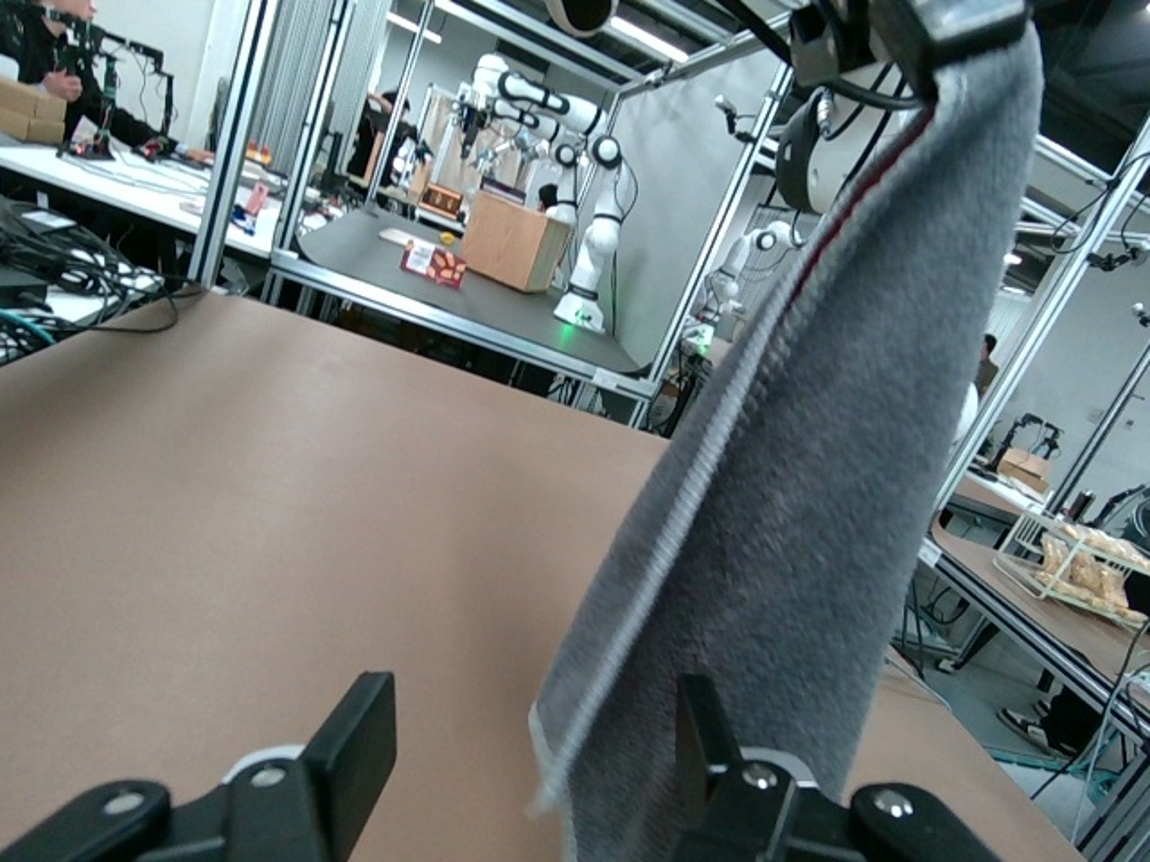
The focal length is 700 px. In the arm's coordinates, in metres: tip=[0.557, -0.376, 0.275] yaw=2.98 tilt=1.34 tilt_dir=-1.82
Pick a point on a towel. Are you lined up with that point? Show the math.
Towel: pixel (757, 570)
Spot straight below the gripper: below the picture
Error right in the picture ≈ 0.040 m
Error up in the picture ≈ 0.013 m
Picture right, in the arm's axes = (cos(yaw), sin(yaw)) = (cos(2.98), sin(2.98)) = (-0.987, 0.161)
Picture up, in the arm's axes = (-sin(yaw), cos(yaw)) = (-0.161, -0.987)
Move = error right · picture right + error up · picture up = 0.040 · (-0.987, 0.161) + 0.013 · (-0.161, -0.987) = (-0.042, -0.006) m
Goal = tip + move = (0.557, -0.376) + (-0.042, -0.006) = (0.515, -0.382) m
Distance to move = √((-0.042)² + (-0.006)²) = 0.042 m
Lined up (within 0.02 m)? 0.042 ≥ 0.02, so no
